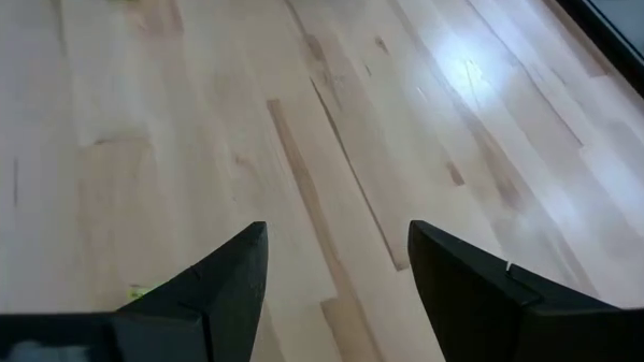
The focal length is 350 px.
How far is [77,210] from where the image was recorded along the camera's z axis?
0.675 ft

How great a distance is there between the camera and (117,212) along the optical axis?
211 mm

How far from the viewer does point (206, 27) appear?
0.294 meters

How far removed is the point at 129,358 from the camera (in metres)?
0.037

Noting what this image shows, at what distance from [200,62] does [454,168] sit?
0.725ft

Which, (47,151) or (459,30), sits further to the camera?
(459,30)

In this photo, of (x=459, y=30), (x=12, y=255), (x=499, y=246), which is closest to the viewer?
(x=12, y=255)

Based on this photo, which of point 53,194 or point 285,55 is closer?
point 53,194

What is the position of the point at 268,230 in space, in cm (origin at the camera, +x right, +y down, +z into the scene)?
(-3.5, 3.2, 22.8)

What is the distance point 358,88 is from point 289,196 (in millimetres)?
120

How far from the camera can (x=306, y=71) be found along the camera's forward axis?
0.977ft

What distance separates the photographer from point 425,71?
0.331m

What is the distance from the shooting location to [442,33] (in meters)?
0.363

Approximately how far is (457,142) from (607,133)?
0.578ft

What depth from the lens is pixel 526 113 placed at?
0.336 m

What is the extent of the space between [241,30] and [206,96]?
0.078 metres

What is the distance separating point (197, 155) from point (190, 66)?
81mm

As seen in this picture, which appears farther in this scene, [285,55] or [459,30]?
[459,30]

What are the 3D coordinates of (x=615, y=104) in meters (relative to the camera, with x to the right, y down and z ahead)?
(0.311, -0.081, 0.375)

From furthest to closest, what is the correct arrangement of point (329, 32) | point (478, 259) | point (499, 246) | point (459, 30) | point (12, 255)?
point (459, 30)
point (329, 32)
point (499, 246)
point (12, 255)
point (478, 259)

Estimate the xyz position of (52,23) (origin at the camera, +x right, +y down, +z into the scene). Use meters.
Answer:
(-0.207, -0.121, 0.261)

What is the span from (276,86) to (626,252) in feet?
1.037

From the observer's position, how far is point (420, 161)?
282 mm
